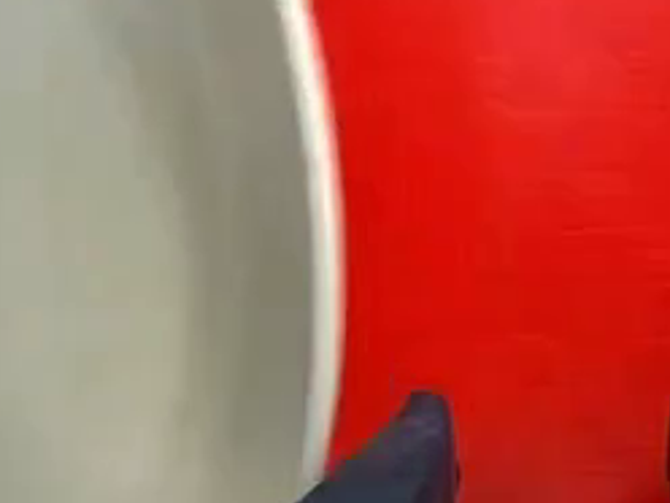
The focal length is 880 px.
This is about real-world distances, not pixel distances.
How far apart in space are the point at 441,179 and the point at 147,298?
0.053m

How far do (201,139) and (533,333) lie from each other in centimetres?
5.8

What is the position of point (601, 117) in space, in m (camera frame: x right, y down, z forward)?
(0.037, -0.019, 0.120)

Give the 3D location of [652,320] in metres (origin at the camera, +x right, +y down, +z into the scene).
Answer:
(0.046, 0.010, 0.120)

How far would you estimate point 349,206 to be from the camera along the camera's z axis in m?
0.138

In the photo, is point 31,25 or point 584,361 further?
point 31,25

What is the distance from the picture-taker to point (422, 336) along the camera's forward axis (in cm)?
13.6

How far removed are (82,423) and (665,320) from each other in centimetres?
10.1

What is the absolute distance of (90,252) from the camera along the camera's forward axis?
154 mm

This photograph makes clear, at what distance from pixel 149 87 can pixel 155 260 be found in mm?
27

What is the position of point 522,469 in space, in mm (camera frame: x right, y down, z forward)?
(29, 34, 133)

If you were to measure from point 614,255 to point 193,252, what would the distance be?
0.214 feet

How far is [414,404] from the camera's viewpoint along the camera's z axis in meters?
0.103

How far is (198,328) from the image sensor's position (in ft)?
0.476

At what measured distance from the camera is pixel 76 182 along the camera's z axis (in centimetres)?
15.2

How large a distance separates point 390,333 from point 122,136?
0.052 meters

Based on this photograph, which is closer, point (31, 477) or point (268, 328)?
point (268, 328)

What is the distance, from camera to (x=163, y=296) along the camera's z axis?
148mm

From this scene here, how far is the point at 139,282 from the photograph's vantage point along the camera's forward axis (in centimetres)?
15.0

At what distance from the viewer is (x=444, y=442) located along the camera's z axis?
91 mm

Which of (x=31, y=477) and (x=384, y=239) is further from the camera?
(x=31, y=477)
